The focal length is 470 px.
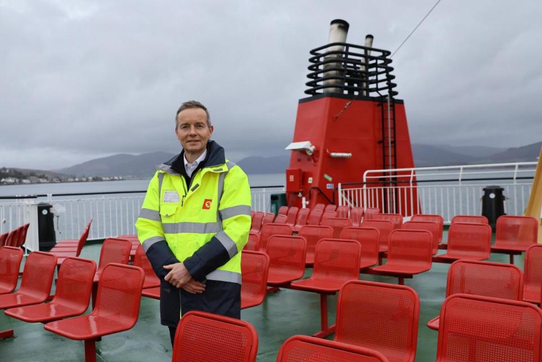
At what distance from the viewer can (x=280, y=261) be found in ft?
16.4

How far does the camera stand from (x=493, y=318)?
8.13 ft

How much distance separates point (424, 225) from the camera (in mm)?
6105

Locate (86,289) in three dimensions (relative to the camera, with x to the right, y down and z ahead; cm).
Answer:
(-145, 85, 367)

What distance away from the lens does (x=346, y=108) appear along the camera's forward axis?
13.8 meters

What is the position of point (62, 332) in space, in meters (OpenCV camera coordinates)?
(-1.39, 1.01, 3.12)

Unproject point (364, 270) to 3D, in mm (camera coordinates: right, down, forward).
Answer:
(1043, 993, 5215)

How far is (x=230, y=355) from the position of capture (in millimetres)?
2145

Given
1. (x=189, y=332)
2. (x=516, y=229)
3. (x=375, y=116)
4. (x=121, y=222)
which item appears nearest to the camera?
(x=189, y=332)

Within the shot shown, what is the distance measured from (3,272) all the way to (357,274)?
3428 mm

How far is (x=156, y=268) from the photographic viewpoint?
8.38ft

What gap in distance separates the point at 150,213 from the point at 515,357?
6.85 feet

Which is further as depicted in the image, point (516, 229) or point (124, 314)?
point (516, 229)

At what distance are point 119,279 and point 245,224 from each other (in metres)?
1.46

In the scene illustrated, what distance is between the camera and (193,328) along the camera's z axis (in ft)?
7.53

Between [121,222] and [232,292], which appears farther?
[121,222]

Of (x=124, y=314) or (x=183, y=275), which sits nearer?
(x=183, y=275)

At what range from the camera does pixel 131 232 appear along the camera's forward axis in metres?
11.5

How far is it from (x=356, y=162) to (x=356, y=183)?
2868 mm

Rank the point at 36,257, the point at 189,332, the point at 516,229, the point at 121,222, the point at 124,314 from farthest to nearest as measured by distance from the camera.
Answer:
the point at 121,222
the point at 516,229
the point at 36,257
the point at 124,314
the point at 189,332

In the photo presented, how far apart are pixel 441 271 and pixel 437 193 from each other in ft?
15.2

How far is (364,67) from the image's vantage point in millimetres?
15219

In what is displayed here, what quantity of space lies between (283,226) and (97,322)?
3.02 meters
